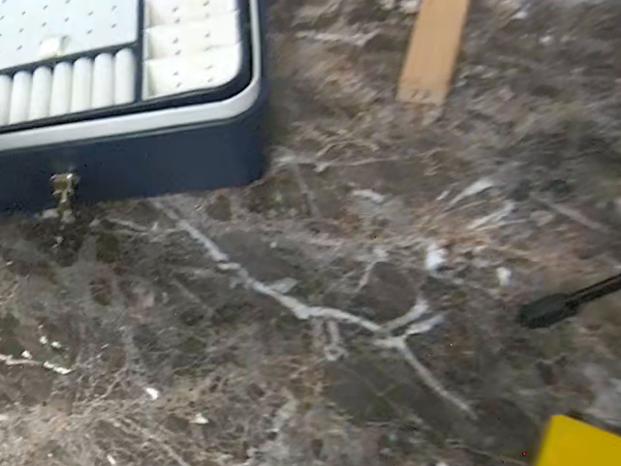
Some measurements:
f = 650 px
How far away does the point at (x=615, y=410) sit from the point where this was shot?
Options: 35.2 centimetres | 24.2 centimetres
35.2 centimetres
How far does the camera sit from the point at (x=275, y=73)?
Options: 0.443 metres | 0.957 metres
0.443 metres
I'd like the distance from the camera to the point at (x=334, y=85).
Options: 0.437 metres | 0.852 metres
0.437 metres
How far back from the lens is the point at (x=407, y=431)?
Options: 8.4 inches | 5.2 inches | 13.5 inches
13.5 inches
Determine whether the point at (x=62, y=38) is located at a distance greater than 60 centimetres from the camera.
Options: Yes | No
No
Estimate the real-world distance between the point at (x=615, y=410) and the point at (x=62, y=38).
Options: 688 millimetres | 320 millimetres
320 millimetres
